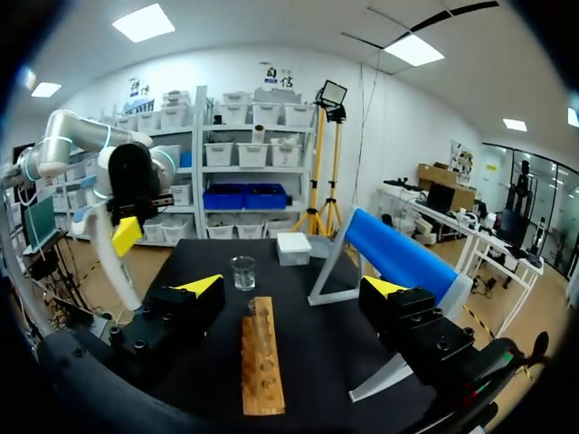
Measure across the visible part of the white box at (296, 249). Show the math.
Physical span ≈ 11.4 cm
Edge pixels: (277, 249), (311, 249)
Span in the image = 311 − 277 = 34 px
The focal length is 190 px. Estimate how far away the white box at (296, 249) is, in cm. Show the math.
Depth = focal length × physical span ÷ span in the image = 190 × 11.4 ÷ 34 = 63.7 cm
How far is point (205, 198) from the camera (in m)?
1.740
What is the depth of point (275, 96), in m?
2.055
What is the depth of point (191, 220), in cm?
198.6
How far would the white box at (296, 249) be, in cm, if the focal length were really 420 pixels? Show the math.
Depth = focal length × physical span ÷ span in the image = 420 × 11.4 ÷ 34 = 140.8 cm
